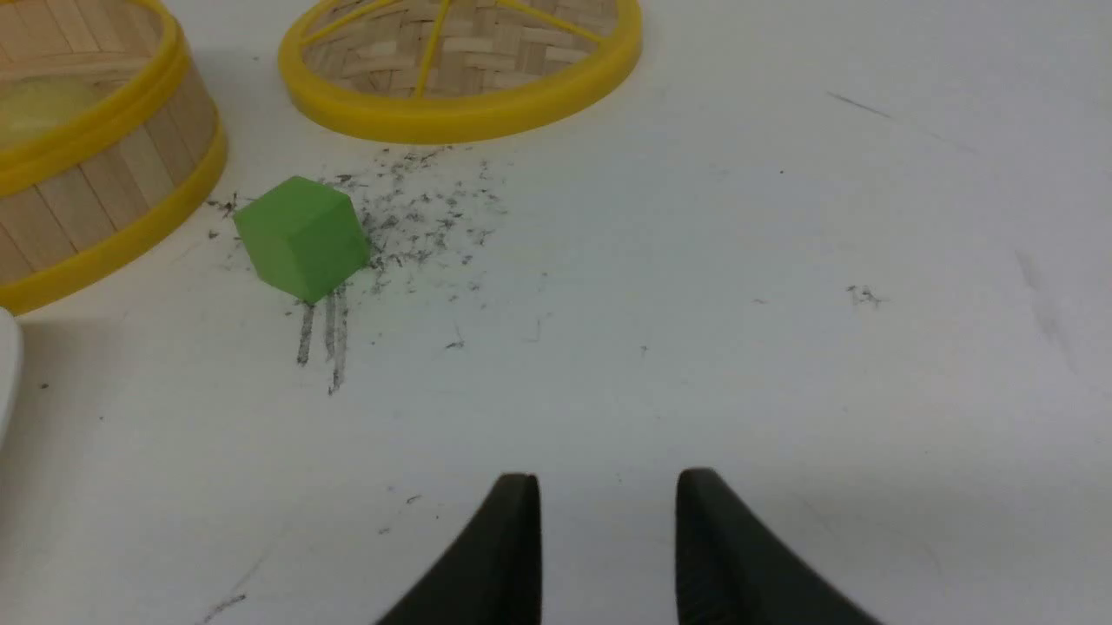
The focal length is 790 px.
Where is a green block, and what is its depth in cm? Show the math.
Position in the image: (299, 228)
Endpoints: (273, 189), (336, 286)
Size in the image = sqrt((336 - 273)**2 + (286 - 189)**2) = 116 px
Physical size ~ 4.6 cm
Depth = focal length * physical size / size in the image = 790 * 4.6 / 116 = 31.3 cm
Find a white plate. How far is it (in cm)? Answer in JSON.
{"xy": [9, 328], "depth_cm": 28.8}
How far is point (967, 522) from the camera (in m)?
0.232
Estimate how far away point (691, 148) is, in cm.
39.4
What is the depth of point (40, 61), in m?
0.456
